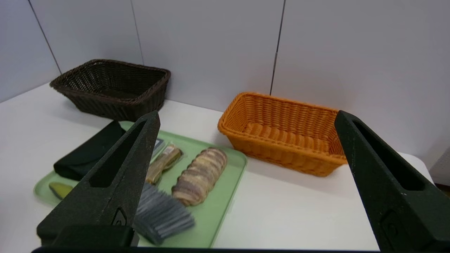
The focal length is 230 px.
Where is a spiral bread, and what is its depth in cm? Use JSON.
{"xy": [197, 179], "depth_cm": 42.9}
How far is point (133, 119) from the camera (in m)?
0.62
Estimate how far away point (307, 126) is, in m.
0.59
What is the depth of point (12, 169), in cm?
47.8
